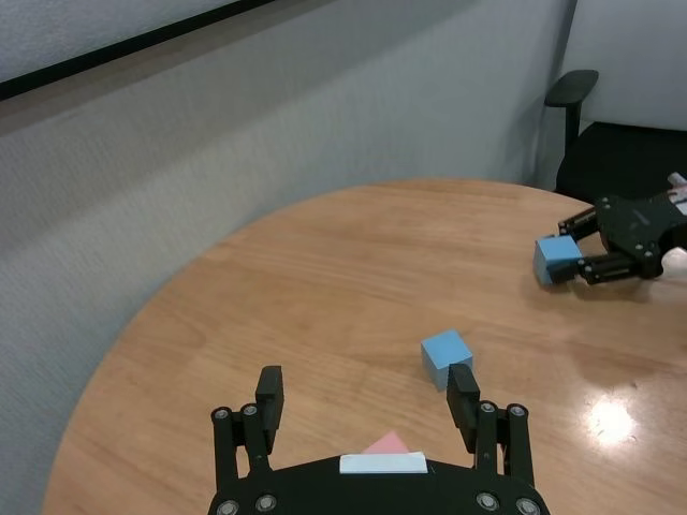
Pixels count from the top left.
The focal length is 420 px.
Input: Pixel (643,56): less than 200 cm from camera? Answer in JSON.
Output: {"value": true}
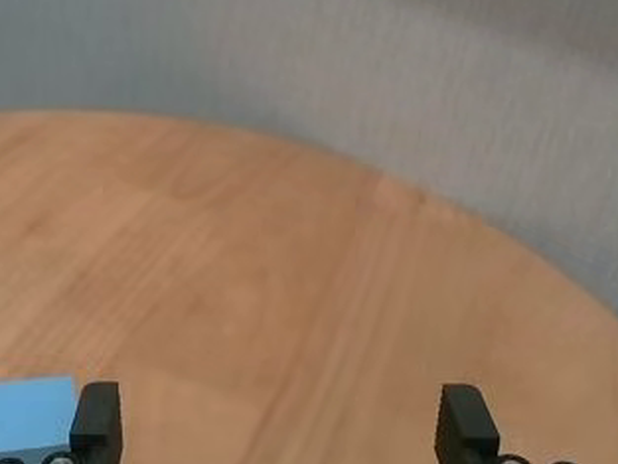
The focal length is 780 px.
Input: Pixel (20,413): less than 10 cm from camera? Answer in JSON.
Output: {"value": false}
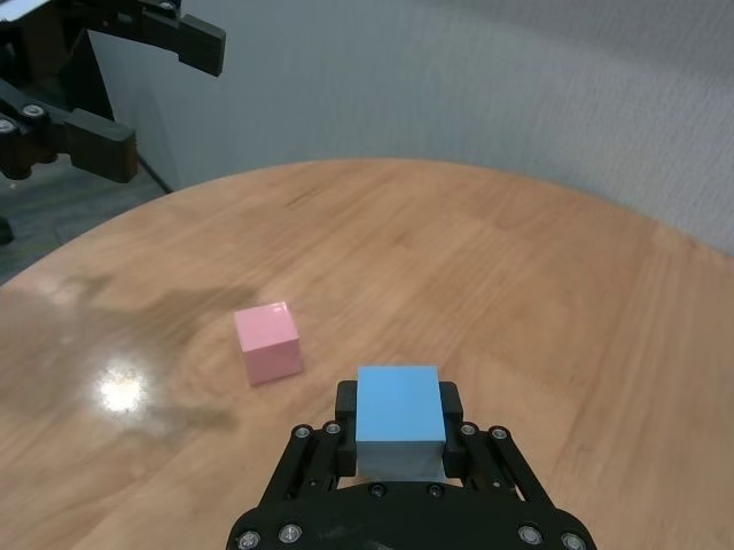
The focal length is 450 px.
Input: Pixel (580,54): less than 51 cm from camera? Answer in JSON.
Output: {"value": true}
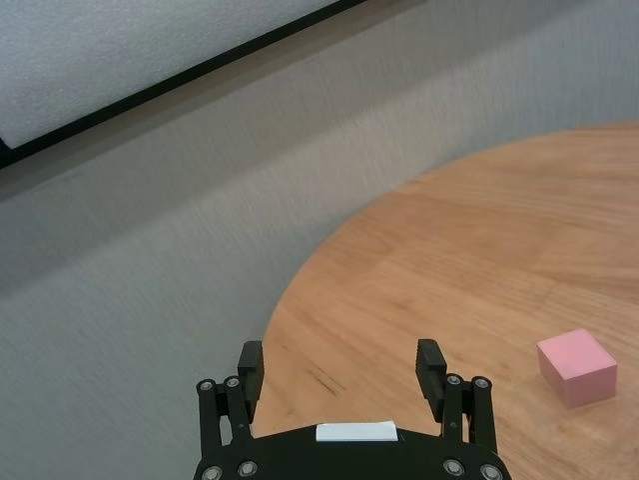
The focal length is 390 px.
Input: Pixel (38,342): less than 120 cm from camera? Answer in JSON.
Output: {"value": true}
